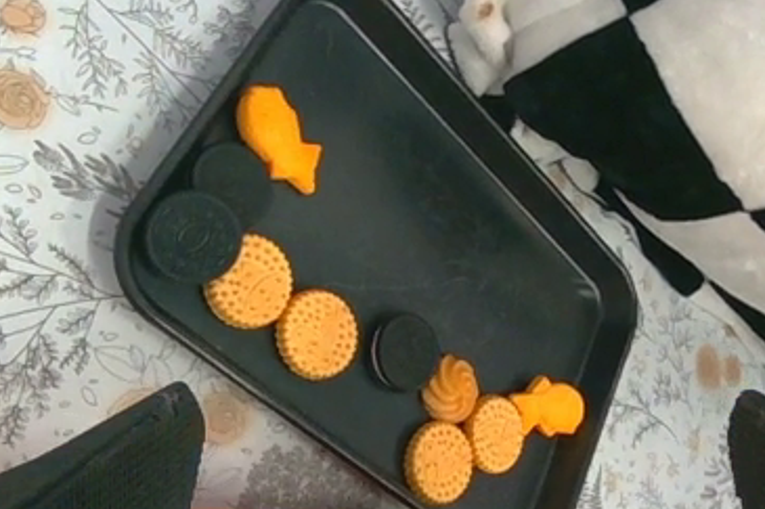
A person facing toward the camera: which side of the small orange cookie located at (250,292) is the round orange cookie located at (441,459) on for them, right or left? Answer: Left.
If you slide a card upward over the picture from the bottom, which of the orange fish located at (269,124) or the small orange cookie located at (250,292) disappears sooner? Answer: The small orange cookie.
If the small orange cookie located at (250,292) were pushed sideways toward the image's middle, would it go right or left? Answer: Right.
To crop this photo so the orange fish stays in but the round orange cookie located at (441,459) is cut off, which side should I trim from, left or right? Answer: Right.
